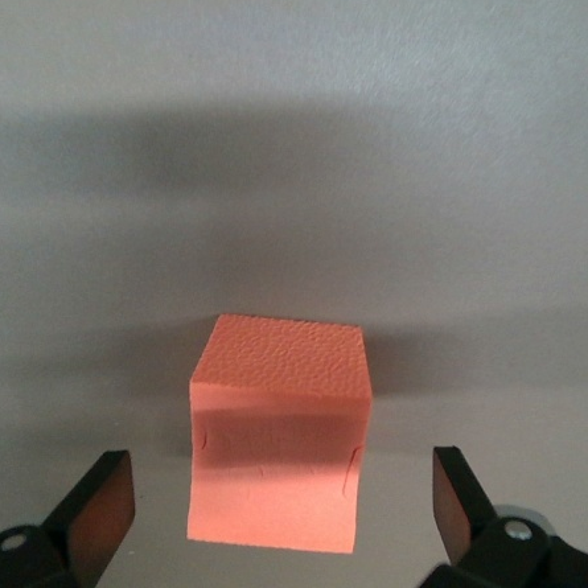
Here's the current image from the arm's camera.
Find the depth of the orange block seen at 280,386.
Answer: The distance between the lens and the orange block seen at 280,386 is 160 millimeters.
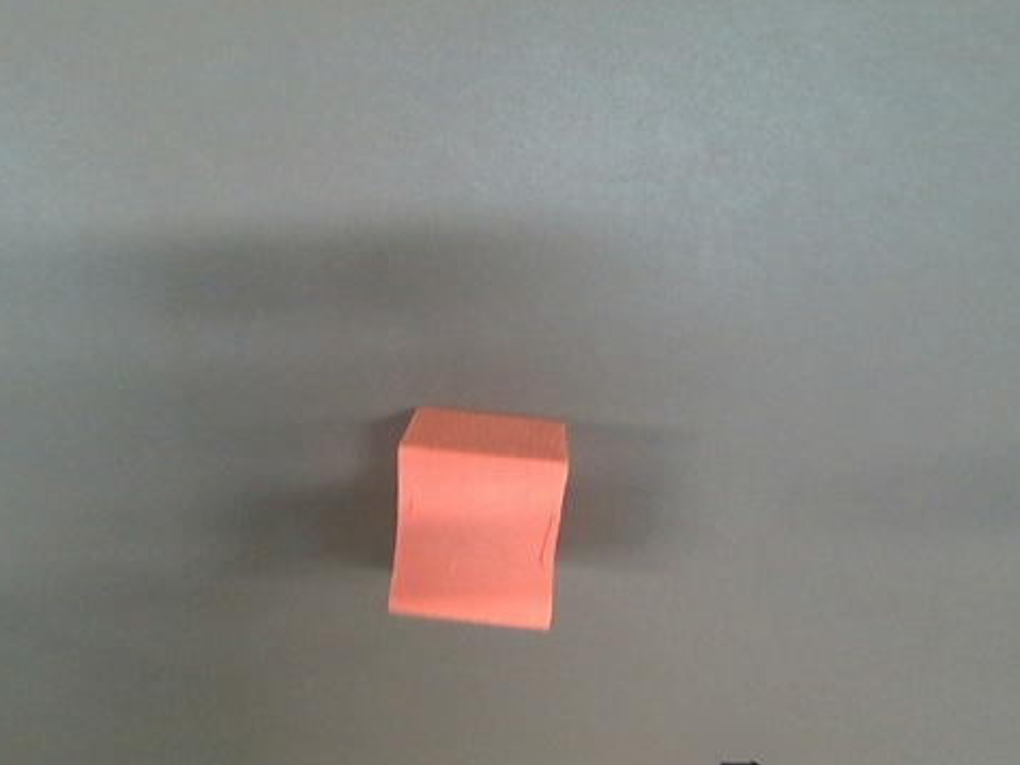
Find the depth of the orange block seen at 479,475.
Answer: The distance between the lens and the orange block seen at 479,475 is 291 millimeters.
